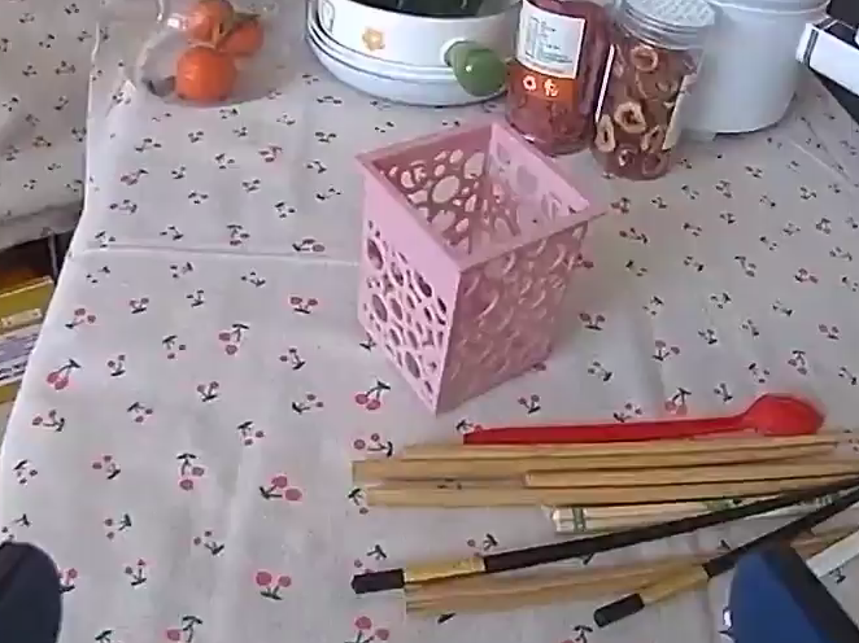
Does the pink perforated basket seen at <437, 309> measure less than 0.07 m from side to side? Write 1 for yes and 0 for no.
0
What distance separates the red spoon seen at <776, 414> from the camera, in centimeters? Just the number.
35.7
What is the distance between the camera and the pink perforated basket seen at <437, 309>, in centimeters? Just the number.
31.9
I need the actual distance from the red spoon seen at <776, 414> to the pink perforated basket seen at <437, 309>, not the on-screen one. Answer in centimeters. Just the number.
18.1
